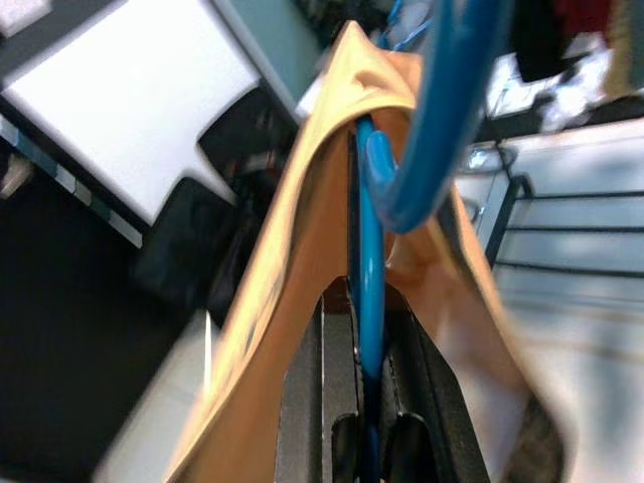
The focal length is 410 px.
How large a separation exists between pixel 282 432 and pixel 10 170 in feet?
4.45

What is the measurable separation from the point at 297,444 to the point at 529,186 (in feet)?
3.72

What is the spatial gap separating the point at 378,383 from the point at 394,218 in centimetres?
3.0

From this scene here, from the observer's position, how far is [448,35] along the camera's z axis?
65 millimetres

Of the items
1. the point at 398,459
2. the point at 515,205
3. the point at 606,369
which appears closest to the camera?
the point at 398,459

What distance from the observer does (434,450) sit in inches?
2.48

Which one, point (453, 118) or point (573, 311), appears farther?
point (573, 311)

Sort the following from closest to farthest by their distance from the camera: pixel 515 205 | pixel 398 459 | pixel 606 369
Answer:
pixel 398 459
pixel 606 369
pixel 515 205

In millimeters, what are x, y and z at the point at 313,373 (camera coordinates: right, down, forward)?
(-2, 24, 70)

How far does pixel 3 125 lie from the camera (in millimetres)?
1063

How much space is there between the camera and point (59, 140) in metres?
1.09

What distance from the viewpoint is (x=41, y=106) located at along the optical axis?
1.06 meters

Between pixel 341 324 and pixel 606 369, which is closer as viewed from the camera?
pixel 341 324

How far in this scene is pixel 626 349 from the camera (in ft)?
2.63

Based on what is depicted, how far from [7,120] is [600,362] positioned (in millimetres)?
1493

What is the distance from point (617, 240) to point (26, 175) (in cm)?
150.3

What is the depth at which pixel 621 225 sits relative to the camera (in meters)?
0.90

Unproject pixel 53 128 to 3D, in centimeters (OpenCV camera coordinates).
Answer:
(-71.7, -29.0, 108.2)

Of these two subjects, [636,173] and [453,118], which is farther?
[636,173]

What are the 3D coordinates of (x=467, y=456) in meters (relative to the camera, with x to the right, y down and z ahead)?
(0.023, 0.034, 0.063)

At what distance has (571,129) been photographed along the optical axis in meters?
1.14

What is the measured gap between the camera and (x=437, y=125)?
6.8cm
